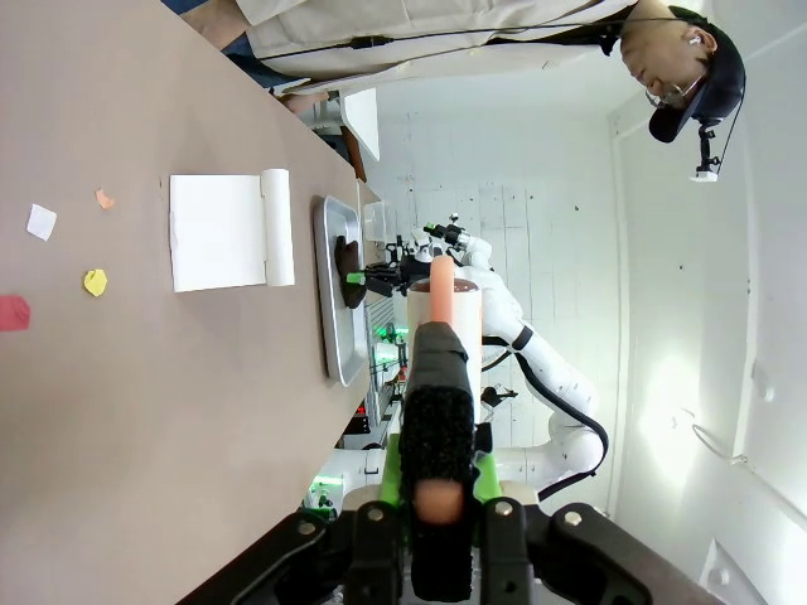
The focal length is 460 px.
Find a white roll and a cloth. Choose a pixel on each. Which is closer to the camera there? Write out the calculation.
White roll: at (275, 192), depth ≈ 39.3 cm
Cloth: at (293, 25), depth ≈ 55.6 cm
Compare the depths: 39.3 < 55.6
Closer to the camera: white roll
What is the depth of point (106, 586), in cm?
22.1
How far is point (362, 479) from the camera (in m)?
1.062
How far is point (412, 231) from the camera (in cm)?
399.6
